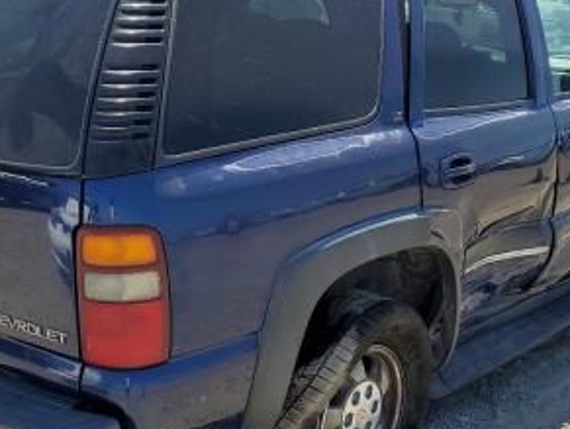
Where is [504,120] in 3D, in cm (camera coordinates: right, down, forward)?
(86, -37, 388)

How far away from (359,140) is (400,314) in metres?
0.63

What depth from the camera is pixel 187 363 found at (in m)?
2.68

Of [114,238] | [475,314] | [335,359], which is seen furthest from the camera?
[475,314]

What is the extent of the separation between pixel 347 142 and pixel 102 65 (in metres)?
0.91

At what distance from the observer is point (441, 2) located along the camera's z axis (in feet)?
12.1

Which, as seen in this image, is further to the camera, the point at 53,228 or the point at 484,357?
the point at 484,357

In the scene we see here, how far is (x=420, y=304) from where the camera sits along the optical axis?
3767 mm

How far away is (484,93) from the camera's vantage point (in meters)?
3.87

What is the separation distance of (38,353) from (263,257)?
68cm

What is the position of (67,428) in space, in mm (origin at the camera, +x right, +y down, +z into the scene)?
(-563, 552, 2526)

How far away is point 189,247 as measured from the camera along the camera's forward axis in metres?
2.60

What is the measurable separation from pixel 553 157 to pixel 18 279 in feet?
7.89

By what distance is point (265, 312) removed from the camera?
9.41 feet

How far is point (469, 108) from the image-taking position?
3.76 metres

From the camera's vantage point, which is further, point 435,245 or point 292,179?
point 435,245

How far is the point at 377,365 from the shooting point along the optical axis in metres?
3.53

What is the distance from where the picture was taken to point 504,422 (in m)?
4.15

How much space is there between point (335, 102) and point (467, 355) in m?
1.38

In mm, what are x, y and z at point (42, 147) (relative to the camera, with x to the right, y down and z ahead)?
(-646, -177, 2587)

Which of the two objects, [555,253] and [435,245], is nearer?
[435,245]

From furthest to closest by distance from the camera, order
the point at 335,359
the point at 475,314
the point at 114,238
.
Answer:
the point at 475,314
the point at 335,359
the point at 114,238

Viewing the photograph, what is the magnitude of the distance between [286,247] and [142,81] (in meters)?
0.67
